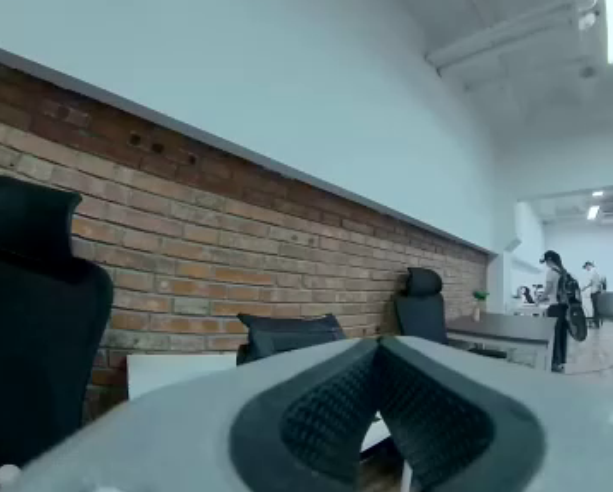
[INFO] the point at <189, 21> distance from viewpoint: 0.65 m
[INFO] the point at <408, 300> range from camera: 1.35 m
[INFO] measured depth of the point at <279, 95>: 0.86 m
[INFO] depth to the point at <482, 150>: 2.16 m
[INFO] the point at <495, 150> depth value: 2.55 m
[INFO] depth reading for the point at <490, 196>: 2.27 m
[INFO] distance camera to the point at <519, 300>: 3.00 m
